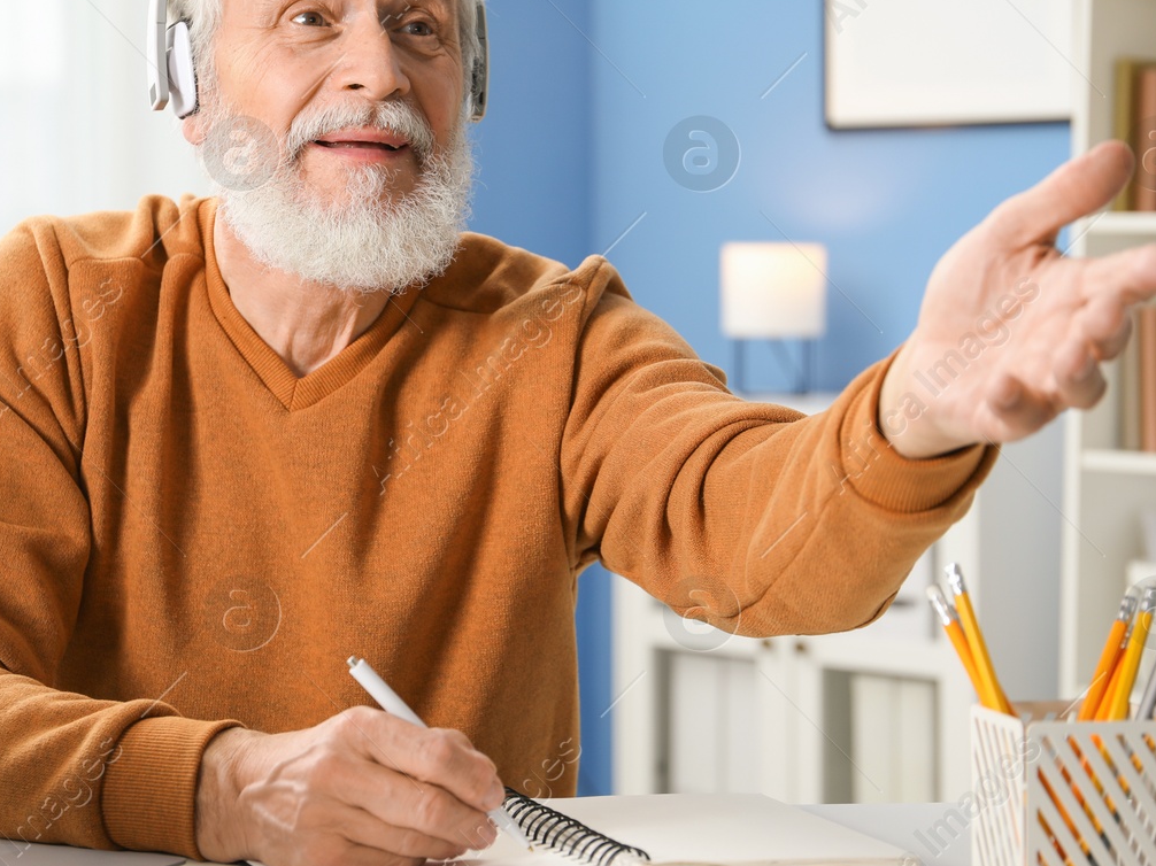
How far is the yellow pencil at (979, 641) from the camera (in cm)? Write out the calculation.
Edge pixels: (948, 563), (1004, 712)
Physical span parallel to the image plane: about 8.7 cm
Span in the image = sqrt((1004 - 948)^2 + (712 - 563)^2) = 159 px
Focal length: about 1630 px
Distance = focal length * physical span / span in the image = 1630 * 8.7 / 159 = 89.2 cm
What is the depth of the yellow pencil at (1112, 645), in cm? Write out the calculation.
Edge pixels: (1136, 588), (1085, 720)
Physical span parallel to the image plane: about 7.6 cm
Span in the image = sqrt((1136 - 1085)^2 + (720 - 588)^2) = 142 px
Distance = focal length * physical span / span in the image = 1630 * 7.6 / 142 = 87.2 cm
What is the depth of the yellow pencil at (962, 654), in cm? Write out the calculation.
Edge pixels: (931, 586), (993, 709)
Physical span parallel to the image plane: about 7.7 cm
Span in the image = sqrt((993 - 931)^2 + (709 - 586)^2) = 138 px
Distance = focal length * physical span / span in the image = 1630 * 7.7 / 138 = 90.9 cm
